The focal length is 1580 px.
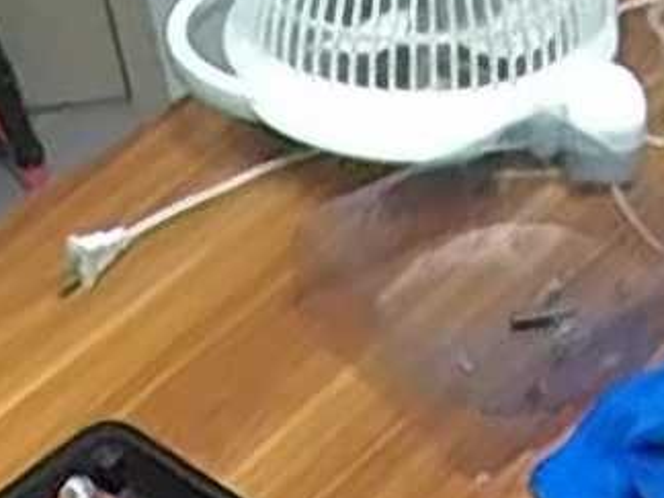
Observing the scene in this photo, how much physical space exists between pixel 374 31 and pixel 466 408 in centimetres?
24.4

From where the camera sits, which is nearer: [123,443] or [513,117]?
[123,443]

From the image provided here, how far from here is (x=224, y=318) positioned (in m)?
0.796

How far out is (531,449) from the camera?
2.321ft

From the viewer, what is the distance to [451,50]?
0.891 metres

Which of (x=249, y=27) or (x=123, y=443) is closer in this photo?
(x=123, y=443)

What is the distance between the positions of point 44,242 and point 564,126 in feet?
0.993

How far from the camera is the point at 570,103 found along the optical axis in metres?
0.884

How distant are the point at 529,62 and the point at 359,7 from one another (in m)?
0.103

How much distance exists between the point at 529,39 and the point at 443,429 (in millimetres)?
265

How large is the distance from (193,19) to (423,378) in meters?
0.364

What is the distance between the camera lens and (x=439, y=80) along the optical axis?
2.926 feet

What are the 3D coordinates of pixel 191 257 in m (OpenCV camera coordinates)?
(-0.075, 0.004, 0.846)

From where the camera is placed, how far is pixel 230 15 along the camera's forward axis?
39.01 inches

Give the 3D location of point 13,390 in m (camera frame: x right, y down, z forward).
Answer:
(-0.162, 0.072, 0.808)

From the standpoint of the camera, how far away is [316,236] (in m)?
0.835

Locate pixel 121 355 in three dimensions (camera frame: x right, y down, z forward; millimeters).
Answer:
(-107, 54, 807)

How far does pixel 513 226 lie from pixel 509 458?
0.176 m

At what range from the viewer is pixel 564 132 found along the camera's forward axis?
2.803ft

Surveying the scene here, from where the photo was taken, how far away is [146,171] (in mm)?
969
